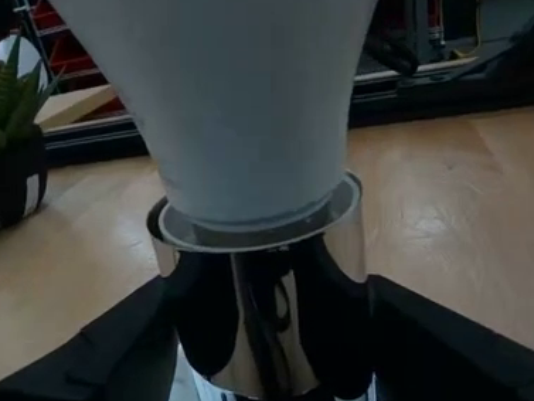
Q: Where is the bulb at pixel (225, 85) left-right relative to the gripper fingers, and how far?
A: left: 0.4 in
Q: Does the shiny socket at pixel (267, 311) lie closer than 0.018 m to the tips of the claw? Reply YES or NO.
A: NO
